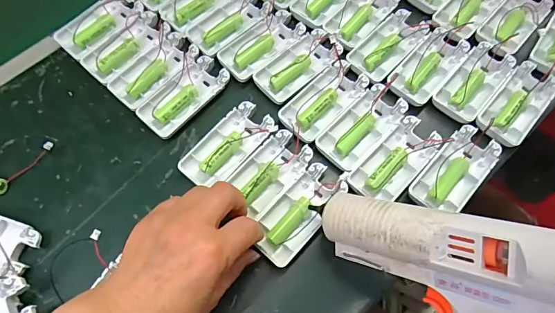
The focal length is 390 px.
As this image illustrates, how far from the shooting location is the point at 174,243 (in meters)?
0.261

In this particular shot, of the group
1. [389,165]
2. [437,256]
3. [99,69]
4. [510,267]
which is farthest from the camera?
[99,69]

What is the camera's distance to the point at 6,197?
367mm

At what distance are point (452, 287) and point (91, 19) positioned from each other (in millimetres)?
427

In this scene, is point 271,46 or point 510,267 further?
point 271,46

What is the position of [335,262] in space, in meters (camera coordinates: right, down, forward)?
(0.050, 0.092, 0.342)

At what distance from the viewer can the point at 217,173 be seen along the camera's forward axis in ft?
1.204

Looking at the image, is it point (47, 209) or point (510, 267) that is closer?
point (510, 267)

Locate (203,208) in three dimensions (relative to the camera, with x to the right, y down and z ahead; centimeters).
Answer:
(-5.3, 3.7, 28.3)

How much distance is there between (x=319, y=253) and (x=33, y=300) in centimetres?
24.5

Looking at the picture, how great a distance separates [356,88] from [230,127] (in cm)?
13.4

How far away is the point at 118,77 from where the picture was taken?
40.4cm

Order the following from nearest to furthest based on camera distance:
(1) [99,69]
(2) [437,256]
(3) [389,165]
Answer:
1. (2) [437,256]
2. (3) [389,165]
3. (1) [99,69]

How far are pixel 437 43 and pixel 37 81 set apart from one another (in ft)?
1.400

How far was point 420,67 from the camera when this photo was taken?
0.405m

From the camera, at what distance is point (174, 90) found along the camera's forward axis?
0.394 meters

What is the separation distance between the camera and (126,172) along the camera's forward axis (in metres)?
0.377

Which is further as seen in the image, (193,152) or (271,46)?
(271,46)

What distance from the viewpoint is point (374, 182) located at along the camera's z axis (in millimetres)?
353

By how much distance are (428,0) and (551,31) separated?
13.0 centimetres

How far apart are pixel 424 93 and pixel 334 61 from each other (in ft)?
0.316

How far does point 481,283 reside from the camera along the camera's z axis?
232mm

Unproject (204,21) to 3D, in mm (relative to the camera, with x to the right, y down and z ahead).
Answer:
(-80, -147, 430)
